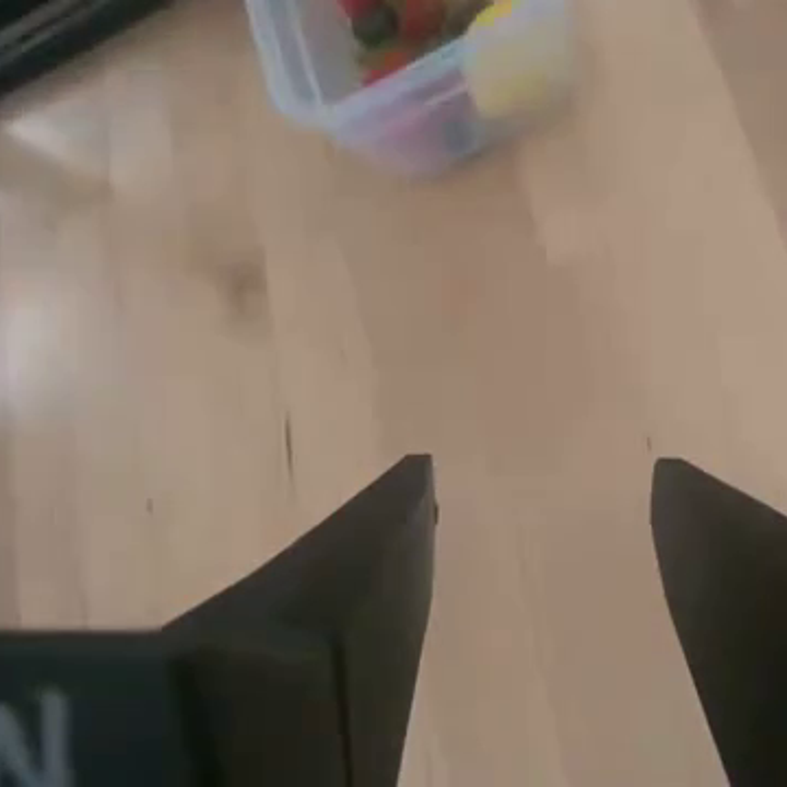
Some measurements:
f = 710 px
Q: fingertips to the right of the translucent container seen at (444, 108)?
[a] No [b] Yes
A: b
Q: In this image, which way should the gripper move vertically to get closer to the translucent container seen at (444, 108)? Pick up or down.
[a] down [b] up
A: b
